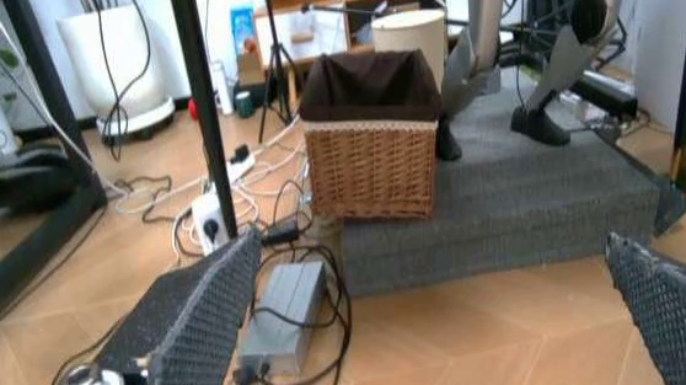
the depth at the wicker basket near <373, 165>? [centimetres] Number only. 92.1
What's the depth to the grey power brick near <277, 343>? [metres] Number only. 0.841
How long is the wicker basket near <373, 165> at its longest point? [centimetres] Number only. 29.0
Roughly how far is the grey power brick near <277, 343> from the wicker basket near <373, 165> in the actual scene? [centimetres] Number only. 36.5
